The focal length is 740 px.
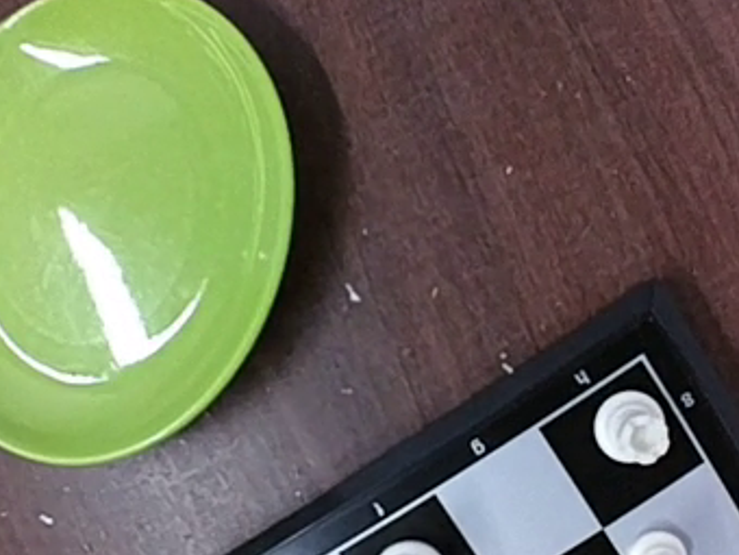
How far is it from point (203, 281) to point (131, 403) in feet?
0.138

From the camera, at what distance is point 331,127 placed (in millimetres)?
215

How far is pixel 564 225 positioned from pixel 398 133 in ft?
0.176

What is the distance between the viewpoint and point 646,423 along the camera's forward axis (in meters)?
0.169

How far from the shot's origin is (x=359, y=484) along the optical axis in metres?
0.190

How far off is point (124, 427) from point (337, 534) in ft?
0.230

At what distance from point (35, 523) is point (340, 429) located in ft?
0.382

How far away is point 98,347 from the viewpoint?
22.1 centimetres

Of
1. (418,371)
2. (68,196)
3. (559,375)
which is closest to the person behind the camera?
(559,375)

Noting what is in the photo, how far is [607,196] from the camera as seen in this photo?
19.7 cm

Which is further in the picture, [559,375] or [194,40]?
[194,40]

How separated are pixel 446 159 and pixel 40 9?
0.144 meters

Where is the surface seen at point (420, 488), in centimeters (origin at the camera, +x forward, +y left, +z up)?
(18.5, -1.3, -5.4)

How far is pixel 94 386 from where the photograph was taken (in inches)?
8.59

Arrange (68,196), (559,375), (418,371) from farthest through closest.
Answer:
(68,196)
(418,371)
(559,375)

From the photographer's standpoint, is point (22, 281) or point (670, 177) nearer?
point (670, 177)

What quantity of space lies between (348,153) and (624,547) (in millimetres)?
133

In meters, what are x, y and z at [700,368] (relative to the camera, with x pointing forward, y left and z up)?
(0.173, -0.084, -0.022)

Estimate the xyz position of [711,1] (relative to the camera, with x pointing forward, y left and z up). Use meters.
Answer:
(0.195, -0.100, 0.085)

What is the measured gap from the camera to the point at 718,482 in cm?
16.9

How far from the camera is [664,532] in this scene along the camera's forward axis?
171 millimetres

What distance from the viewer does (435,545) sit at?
0.183 meters

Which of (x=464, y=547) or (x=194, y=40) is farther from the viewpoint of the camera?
(x=194, y=40)
